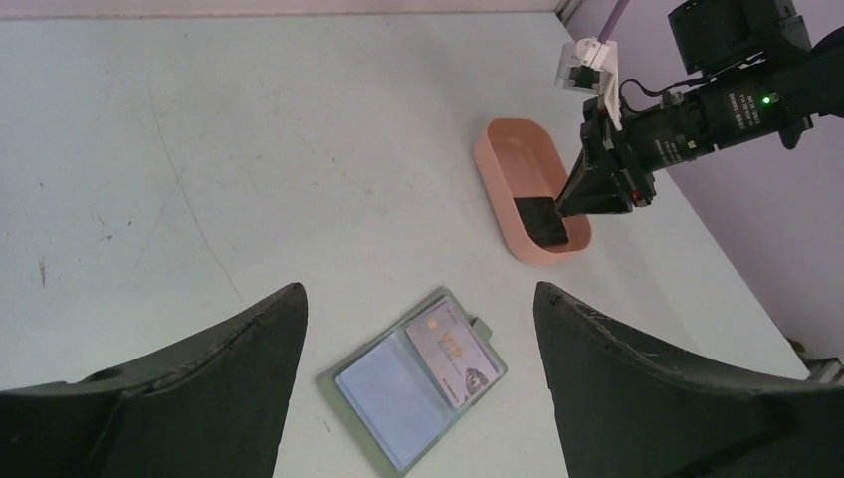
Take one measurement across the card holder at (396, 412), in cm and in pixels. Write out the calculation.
Actual span ≈ 16.5 cm
Edges: (351, 433), (490, 331)
Apparent span = √((490 - 351)² + (433 - 331)²) = 172 px
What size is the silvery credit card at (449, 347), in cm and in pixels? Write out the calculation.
Actual span ≈ 9.1 cm
Edges: (425, 310), (478, 392)
Apparent span = √((478 - 425)² + (392 - 310)²) = 98 px
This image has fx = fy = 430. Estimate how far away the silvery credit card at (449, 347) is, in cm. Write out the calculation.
Distance from the camera = focal length · actual span / apparent span = 430 · 9.1 / 98 = 39.9 cm
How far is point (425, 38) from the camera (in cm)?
61.5
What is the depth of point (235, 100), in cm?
45.6
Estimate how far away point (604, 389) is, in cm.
9.1
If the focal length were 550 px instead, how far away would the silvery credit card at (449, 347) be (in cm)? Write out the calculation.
Distance from the camera = focal length · actual span / apparent span = 550 · 9.1 / 98 = 51.1 cm
